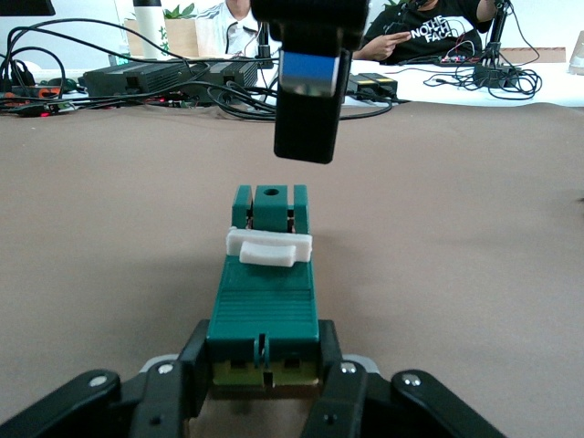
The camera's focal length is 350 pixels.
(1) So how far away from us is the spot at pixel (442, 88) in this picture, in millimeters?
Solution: 757
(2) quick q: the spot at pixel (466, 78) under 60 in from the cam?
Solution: Yes.
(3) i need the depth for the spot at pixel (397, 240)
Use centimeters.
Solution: 24.2
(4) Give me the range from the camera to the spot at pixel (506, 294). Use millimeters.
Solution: 193
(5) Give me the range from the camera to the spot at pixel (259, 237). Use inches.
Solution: 6.1
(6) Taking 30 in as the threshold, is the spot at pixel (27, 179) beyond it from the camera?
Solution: No.
